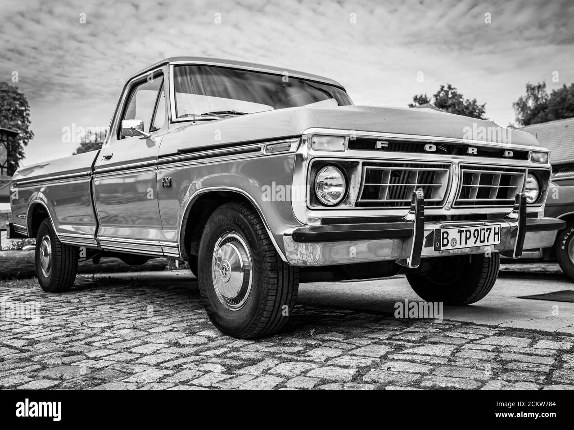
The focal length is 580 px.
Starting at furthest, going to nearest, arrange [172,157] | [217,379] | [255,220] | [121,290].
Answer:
[121,290] → [172,157] → [255,220] → [217,379]

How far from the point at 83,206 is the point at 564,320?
448 centimetres

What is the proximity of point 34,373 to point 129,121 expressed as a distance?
7.14 feet

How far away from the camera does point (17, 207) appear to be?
7.32 metres

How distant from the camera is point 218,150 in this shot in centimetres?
385

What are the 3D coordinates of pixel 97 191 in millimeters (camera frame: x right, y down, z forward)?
(-1812, -222, 5528)

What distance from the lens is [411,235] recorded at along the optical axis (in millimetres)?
3503

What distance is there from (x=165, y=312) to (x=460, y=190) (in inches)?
107

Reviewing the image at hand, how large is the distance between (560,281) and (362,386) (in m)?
5.59

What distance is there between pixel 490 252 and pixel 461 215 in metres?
0.31

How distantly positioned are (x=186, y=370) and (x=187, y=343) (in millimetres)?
663

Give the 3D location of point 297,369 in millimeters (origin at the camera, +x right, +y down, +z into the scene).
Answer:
(57, 823, 3072)

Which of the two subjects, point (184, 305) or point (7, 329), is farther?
point (184, 305)

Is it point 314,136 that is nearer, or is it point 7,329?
point 314,136

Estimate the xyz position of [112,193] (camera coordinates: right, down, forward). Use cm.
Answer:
(-158, -20, 525)

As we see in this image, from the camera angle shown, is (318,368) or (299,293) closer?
(318,368)

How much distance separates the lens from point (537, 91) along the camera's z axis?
62.5 metres

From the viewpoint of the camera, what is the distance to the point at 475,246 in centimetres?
382

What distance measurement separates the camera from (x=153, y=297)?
615 centimetres

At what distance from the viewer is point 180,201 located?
4.25 meters

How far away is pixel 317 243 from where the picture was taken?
3.24 meters

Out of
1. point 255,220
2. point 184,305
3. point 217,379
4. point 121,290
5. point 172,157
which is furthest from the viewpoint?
point 121,290

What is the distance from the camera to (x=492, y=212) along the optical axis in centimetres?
413
